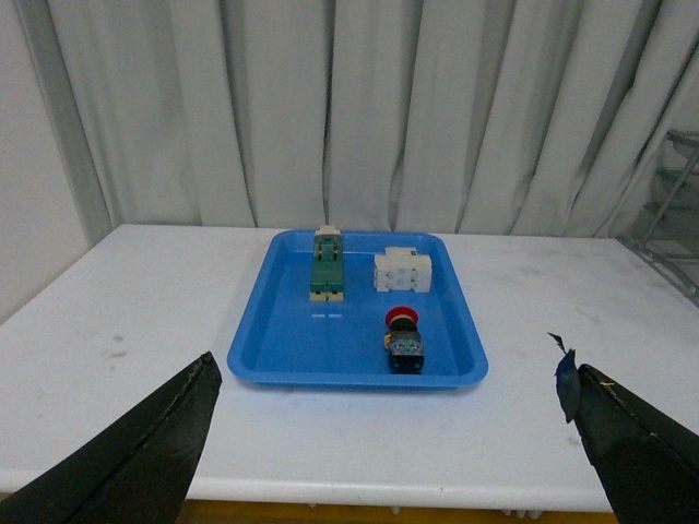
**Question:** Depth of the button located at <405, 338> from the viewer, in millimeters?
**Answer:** approx. 459 mm

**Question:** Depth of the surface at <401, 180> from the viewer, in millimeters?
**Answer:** approx. 704 mm

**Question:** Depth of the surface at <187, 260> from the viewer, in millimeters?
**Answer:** approx. 674 mm

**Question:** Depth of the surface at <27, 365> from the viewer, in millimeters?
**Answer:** approx. 471 mm

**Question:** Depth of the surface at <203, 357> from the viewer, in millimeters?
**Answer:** approx. 96 mm

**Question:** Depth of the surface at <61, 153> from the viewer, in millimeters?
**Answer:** approx. 628 mm

